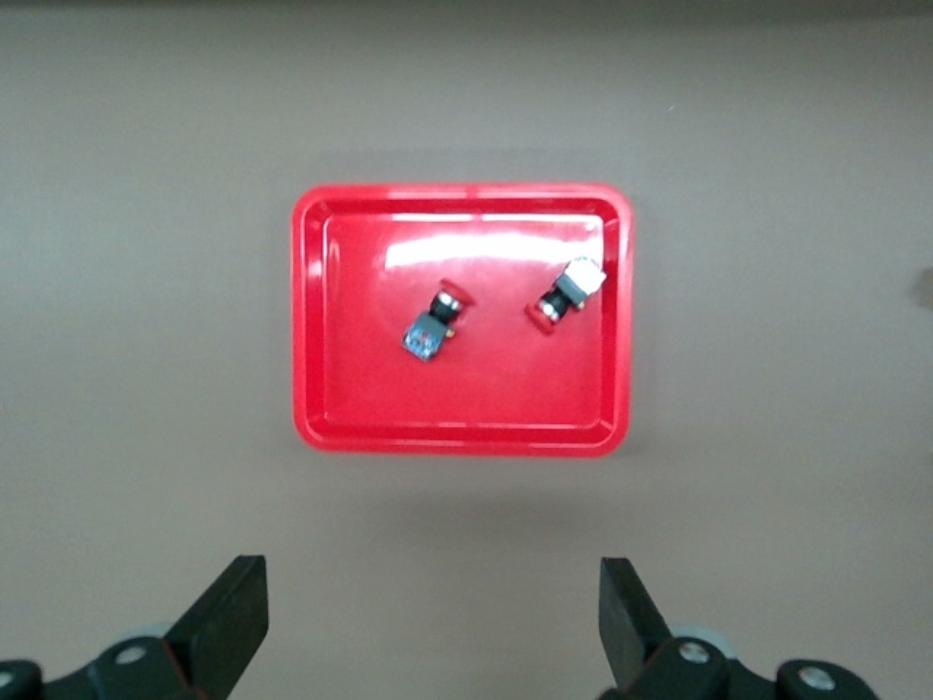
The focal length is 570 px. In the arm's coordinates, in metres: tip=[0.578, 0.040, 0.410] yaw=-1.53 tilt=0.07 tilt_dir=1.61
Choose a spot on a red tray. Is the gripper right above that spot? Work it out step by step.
Red tray: at (506, 387)
Spot straight below the gripper: (491, 380)
Error right in the picture ~ 0.015 m
Error up in the picture ~ -0.008 m
Picture right, in the arm's axes = (cos(yaw), sin(yaw)) = (cos(-1.53), sin(-1.53)) = (0.041, -0.999)
Picture up, in the arm's axes = (-sin(yaw), cos(yaw)) = (0.999, 0.041)
Move = error right * picture right + error up * picture up = 0.015 * (0.041, -0.999) + (-0.008) * (0.999, 0.041) = (-0.007, -0.015) m
Target = tip + move = (0.578, 0.040) + (-0.007, -0.015) = (0.571, 0.025) m
Length of the move = sqrt((-0.007)**2 + (-0.015)**2) = 0.017 m
Lined up (within 0.02 m)? 0.017 < 0.02, so yes
